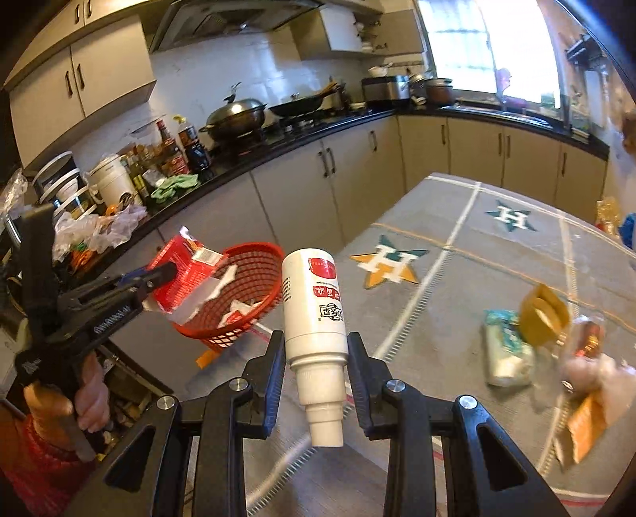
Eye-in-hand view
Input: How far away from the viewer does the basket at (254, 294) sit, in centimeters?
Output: 47.9
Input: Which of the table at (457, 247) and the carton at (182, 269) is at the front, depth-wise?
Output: carton
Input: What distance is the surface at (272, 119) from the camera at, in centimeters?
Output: 128.8
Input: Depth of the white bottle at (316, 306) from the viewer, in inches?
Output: 4.6
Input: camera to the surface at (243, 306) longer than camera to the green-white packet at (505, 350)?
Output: yes
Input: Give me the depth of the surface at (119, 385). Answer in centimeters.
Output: 77.8
